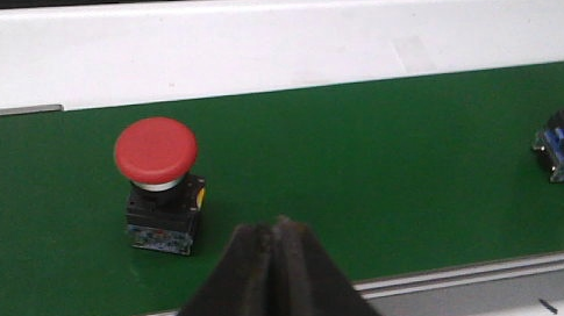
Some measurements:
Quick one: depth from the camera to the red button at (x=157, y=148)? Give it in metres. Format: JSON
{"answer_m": 0.272}

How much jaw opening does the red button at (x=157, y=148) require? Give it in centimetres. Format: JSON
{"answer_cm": 3.8}

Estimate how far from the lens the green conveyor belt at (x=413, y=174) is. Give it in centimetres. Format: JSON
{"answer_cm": 35.6}

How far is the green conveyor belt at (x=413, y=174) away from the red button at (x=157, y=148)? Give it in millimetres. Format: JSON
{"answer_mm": 167}

